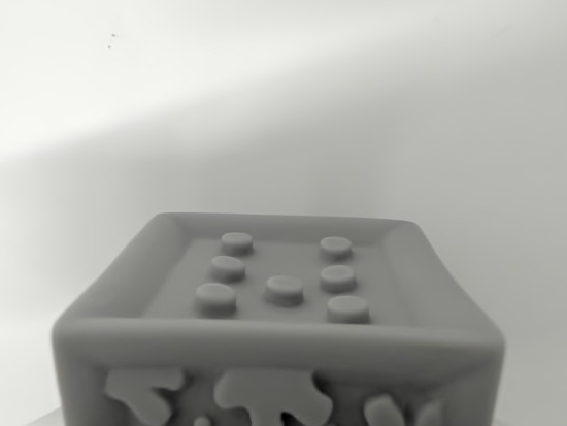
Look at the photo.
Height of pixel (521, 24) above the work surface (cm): 0.0
